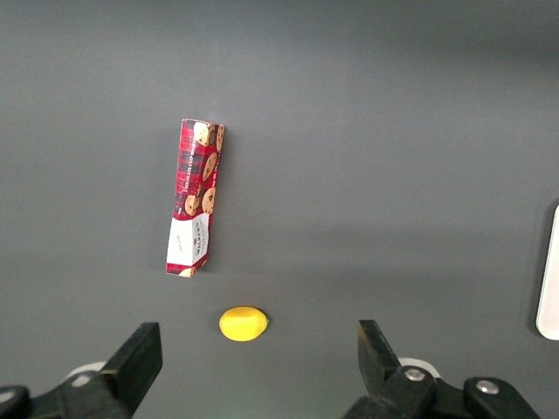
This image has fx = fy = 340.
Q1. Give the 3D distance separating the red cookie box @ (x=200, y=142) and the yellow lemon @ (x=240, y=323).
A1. ~30.0 cm

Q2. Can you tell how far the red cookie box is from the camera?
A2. 46.1 cm from the camera.

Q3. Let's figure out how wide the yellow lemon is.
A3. It's about 5.6 cm across.

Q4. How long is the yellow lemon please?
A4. 8.1 cm, roughly.

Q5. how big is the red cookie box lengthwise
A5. I'd guess 22.5 cm.

